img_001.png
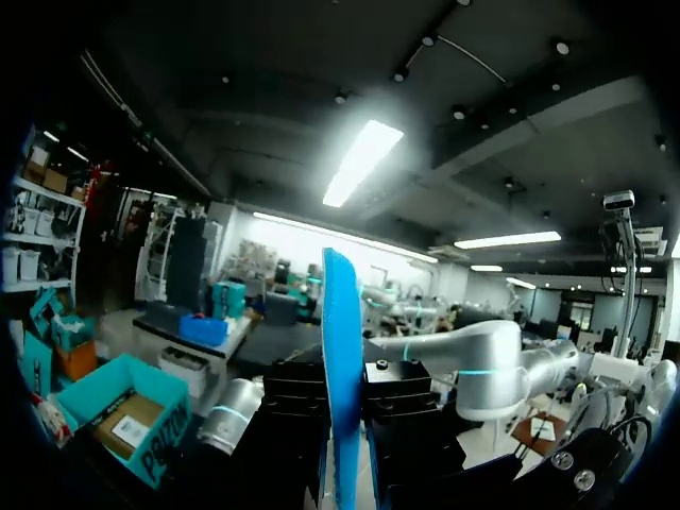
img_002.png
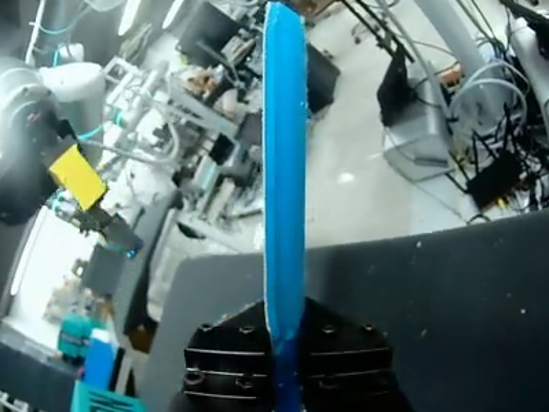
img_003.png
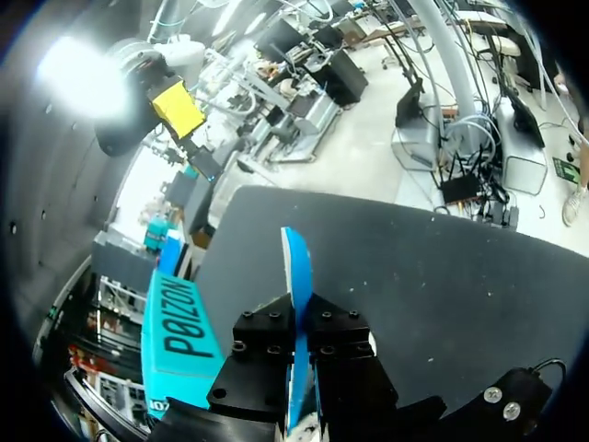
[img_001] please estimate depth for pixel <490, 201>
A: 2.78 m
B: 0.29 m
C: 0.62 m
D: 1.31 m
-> A: 2.78 m
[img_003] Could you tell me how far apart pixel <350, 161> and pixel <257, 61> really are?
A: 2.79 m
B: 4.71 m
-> A: 2.79 m
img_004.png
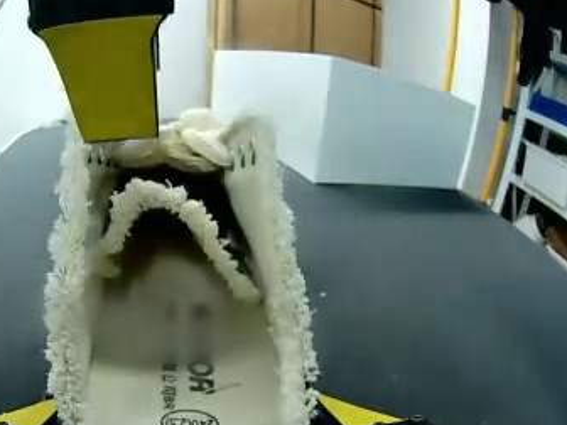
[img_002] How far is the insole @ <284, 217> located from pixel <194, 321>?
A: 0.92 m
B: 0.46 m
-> B: 0.46 m
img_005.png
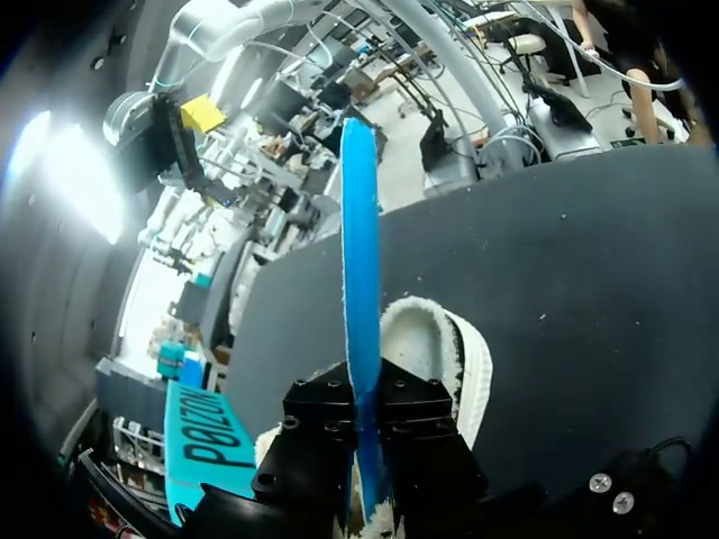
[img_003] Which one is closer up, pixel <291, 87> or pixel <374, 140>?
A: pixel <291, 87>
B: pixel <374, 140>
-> B: pixel <374, 140>
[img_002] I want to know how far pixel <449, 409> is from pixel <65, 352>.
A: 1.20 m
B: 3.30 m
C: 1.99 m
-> C: 1.99 m
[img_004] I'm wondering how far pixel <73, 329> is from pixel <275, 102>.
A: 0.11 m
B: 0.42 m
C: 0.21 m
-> B: 0.42 m
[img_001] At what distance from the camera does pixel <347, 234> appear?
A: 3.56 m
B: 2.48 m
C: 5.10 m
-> C: 5.10 m
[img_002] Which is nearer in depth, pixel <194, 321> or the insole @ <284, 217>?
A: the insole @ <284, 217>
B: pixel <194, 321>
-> A: the insole @ <284, 217>
